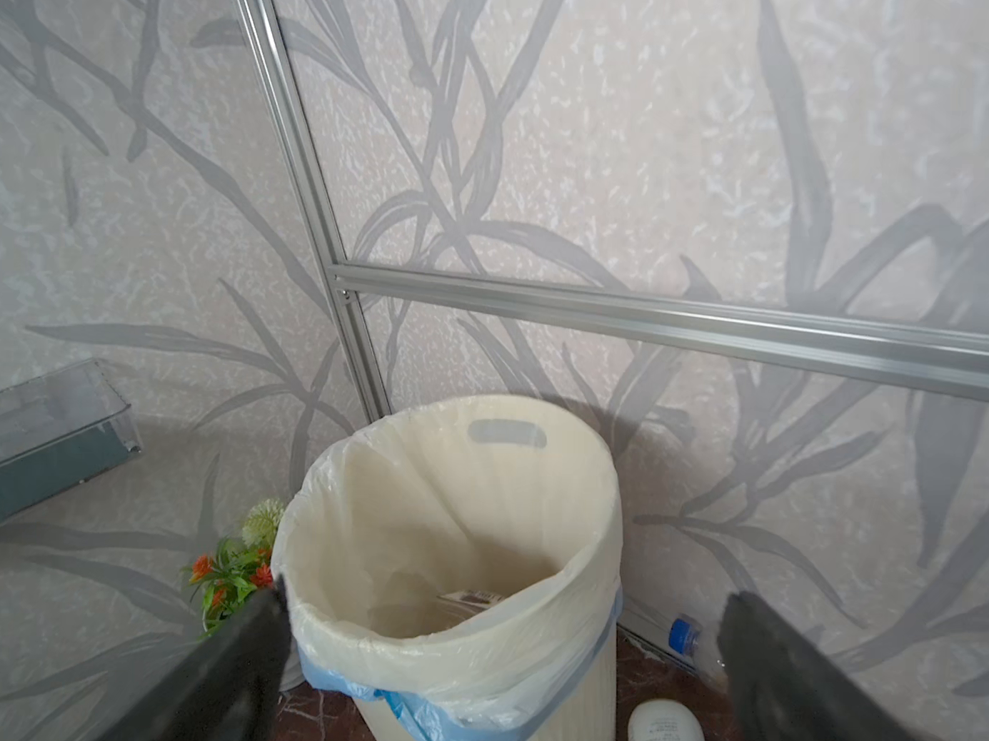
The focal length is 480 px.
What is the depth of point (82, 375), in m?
0.53
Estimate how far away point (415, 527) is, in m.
0.52
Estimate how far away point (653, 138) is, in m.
0.38
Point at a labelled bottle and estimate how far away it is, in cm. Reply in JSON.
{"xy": [690, 638], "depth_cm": 51.9}
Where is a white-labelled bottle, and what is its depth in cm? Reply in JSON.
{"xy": [666, 730], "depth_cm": 42.2}
